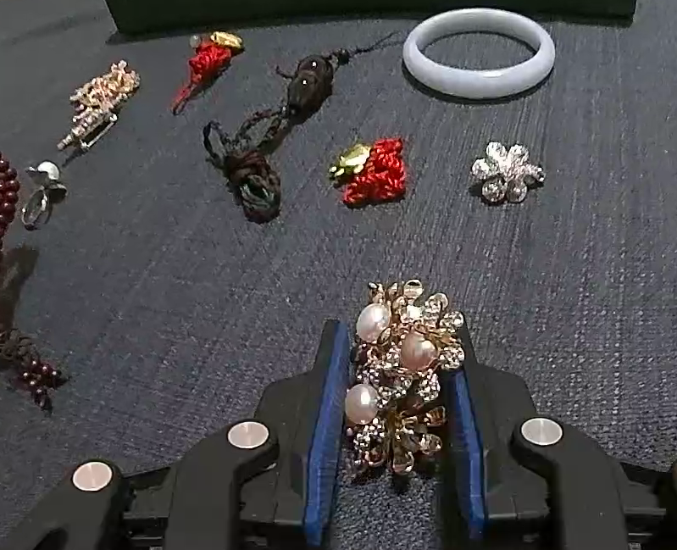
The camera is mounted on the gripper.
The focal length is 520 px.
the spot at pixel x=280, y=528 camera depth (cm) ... 7
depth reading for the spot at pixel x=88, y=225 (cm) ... 19
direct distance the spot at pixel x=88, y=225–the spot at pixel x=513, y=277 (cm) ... 16
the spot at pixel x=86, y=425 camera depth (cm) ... 14
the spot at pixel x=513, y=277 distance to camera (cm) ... 14
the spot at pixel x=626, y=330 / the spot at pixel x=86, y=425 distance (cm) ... 16
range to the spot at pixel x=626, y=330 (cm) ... 12
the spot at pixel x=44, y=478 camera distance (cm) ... 13
